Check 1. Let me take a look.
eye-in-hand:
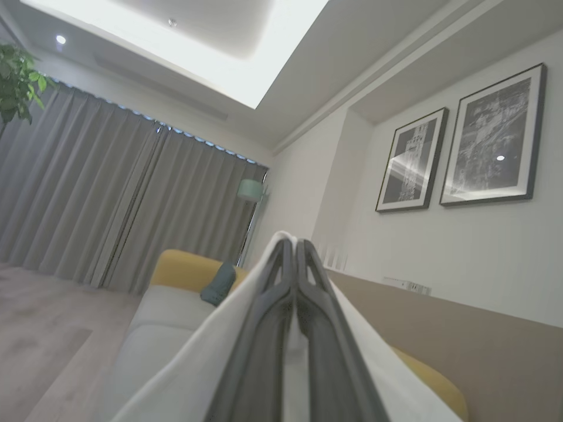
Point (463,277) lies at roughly 1.2 m from the camera.
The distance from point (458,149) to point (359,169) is 0.9 m.
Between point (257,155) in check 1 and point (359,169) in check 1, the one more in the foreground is point (359,169) in check 1.
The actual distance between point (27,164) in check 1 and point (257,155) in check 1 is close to 2.6 m.
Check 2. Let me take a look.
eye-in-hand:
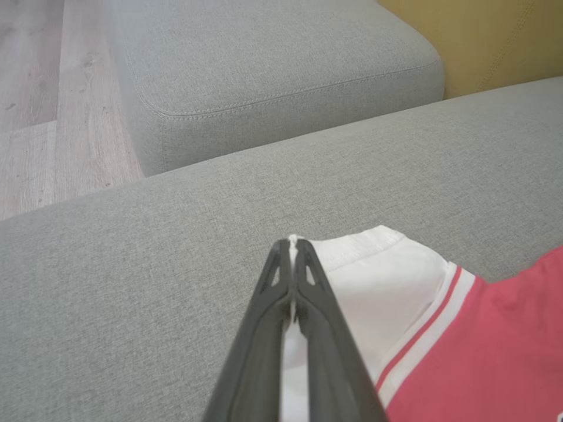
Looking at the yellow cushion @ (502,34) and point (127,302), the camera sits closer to point (127,302).
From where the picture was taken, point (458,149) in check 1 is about 1.4 m away.
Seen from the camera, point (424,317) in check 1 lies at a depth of 1.0 m.
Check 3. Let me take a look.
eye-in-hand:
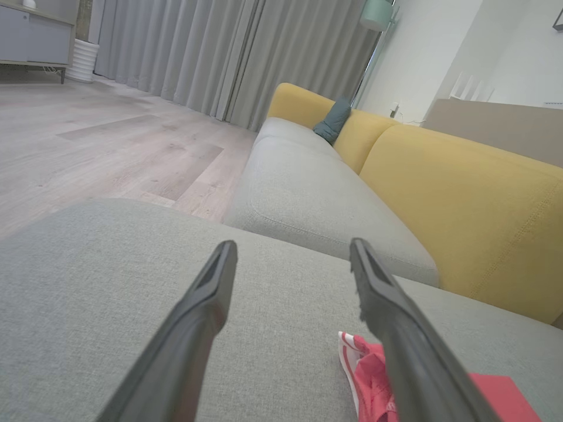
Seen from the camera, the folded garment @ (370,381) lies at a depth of 0.2 m.
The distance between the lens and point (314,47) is 3.4 m.
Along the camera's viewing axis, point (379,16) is 2.8 m out.
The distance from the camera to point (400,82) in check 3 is 2.4 m.
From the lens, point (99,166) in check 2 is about 0.8 m away.
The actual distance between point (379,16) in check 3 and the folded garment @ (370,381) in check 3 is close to 3.4 m.
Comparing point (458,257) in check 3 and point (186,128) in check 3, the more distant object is point (186,128) in check 3.
